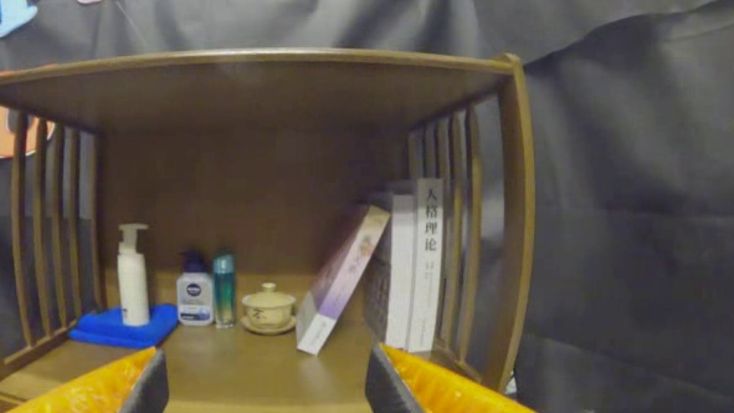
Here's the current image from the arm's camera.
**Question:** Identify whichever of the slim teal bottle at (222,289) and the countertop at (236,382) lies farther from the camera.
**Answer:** slim teal bottle

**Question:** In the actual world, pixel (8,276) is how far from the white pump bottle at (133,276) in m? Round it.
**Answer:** 0.70

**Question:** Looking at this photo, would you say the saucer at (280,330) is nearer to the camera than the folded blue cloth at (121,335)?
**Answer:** No

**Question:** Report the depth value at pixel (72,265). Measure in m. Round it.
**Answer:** 0.47

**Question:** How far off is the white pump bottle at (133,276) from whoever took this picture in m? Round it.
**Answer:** 0.52

